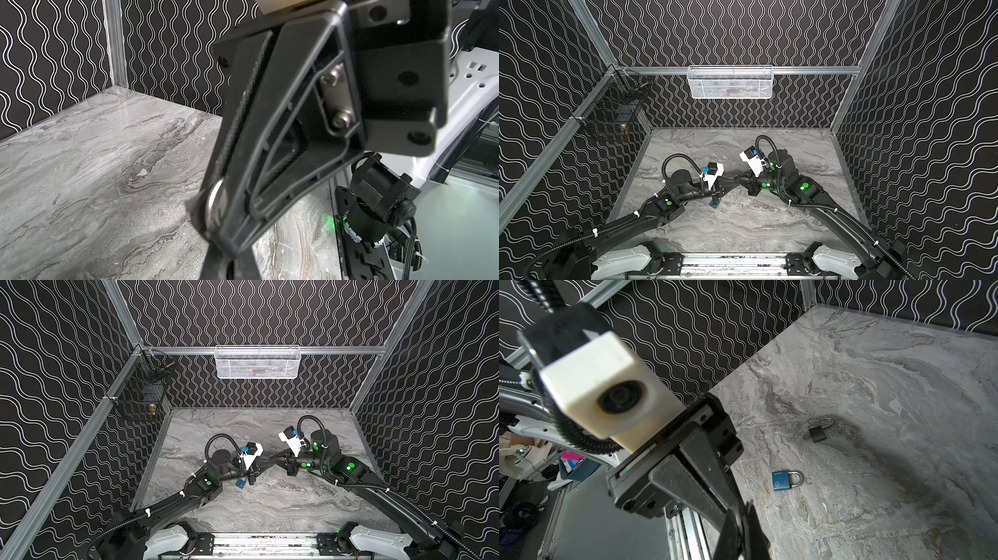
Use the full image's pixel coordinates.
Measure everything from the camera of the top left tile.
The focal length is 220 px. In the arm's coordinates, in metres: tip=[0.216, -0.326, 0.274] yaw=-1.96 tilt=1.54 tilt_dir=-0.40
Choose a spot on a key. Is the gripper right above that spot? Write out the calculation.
Key: at (214, 206)
Spot straight below the gripper: (230, 245)
Error right in the picture ≈ -0.009 m
Error up in the picture ≈ -0.009 m (measured parallel to the ground, though from here the point appears above the landing spot)
Picture right, in the arm's axes = (cos(yaw), sin(yaw)) = (cos(-1.96), sin(-1.96)) = (-0.379, -0.925)
Picture up, in the arm's axes = (-sin(yaw), cos(yaw)) = (0.925, -0.379)
Move = error right × picture right + error up × picture up = -0.009 × (-0.379, -0.925) + (-0.009) × (0.925, -0.379) = (-0.005, 0.012) m
New position = tip + move = (0.216, -0.326) + (-0.005, 0.012) = (0.211, -0.314) m
Length of the move = √((-0.005)² + 0.012²) = 0.013 m
Lined up (within 0.02 m)? 0.013 < 0.02, so yes
